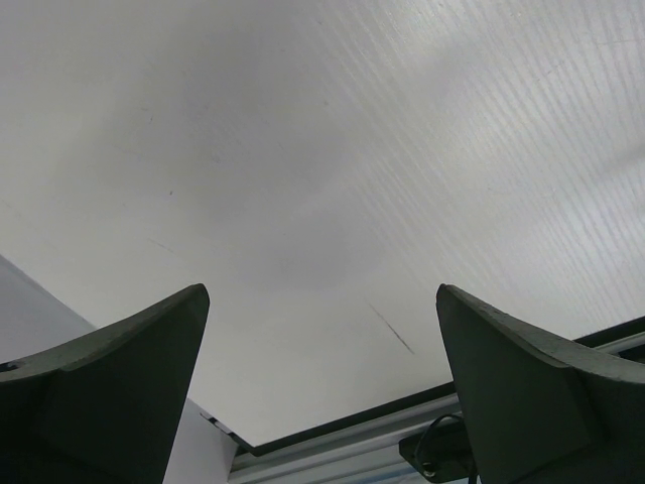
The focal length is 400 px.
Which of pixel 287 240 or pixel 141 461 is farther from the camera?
pixel 287 240

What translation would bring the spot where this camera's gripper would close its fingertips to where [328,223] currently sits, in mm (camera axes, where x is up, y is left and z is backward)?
(34, -6, -92)

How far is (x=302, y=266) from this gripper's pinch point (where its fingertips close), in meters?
0.114

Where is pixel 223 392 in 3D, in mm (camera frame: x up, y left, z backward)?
(-127, 88, -356)

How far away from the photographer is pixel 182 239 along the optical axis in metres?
0.263

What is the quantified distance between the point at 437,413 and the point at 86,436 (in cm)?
31.6

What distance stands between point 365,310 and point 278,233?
8.3 cm

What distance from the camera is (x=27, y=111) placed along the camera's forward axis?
0.226 meters

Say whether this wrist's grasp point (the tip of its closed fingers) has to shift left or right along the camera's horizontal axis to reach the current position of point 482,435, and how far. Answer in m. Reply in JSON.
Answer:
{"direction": "right", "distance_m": 0.046}

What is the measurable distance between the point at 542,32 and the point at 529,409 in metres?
0.168

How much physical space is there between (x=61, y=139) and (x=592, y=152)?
0.969 feet

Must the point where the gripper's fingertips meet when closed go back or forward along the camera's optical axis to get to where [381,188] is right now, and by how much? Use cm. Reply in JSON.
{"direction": "forward", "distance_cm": 7.5}

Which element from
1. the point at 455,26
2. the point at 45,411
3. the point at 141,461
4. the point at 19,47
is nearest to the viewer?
the point at 45,411

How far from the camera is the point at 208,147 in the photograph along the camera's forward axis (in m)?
0.224

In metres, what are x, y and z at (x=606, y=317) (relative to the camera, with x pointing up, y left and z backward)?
(-0.043, -0.189, -0.256)

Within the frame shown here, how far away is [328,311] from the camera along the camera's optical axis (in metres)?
0.283

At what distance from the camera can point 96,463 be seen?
8.0cm

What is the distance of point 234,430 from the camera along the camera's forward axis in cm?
39.0

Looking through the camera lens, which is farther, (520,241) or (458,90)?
(520,241)

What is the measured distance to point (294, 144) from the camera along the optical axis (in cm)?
21.7

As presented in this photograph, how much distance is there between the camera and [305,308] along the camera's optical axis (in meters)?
0.284

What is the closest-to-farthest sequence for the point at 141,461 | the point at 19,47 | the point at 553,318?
the point at 141,461, the point at 19,47, the point at 553,318

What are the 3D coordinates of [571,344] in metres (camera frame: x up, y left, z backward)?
(-0.021, -0.058, -0.090)

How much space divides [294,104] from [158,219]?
0.119 m

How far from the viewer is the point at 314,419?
1.190ft

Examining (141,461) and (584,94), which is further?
(584,94)

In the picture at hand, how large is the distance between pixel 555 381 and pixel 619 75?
0.577 ft
